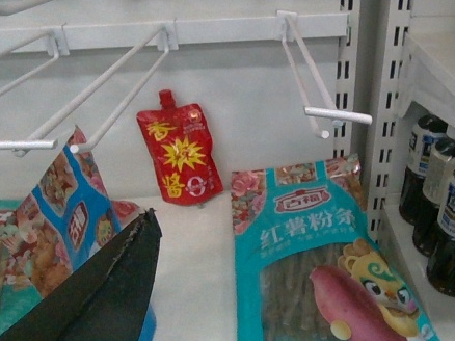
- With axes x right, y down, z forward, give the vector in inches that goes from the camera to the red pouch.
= (-6.4, -0.1, 23.2)
